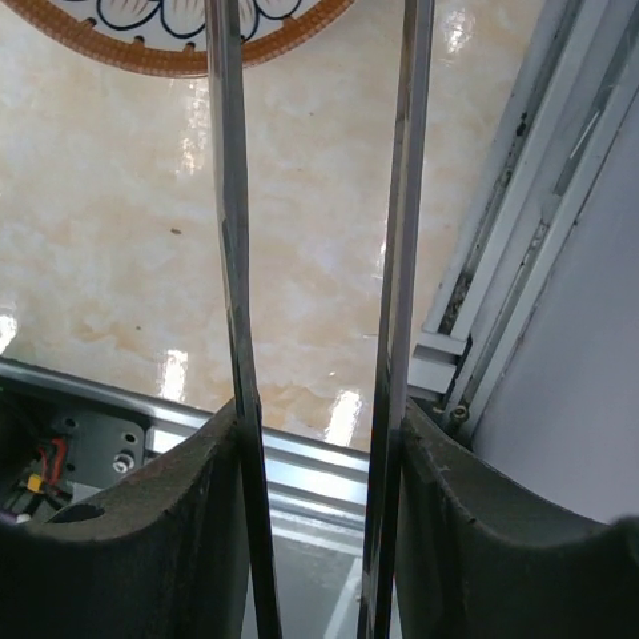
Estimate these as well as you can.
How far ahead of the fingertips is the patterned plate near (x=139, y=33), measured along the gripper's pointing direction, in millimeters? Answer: 160 millimeters
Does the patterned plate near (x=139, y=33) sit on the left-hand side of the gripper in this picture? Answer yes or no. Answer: yes
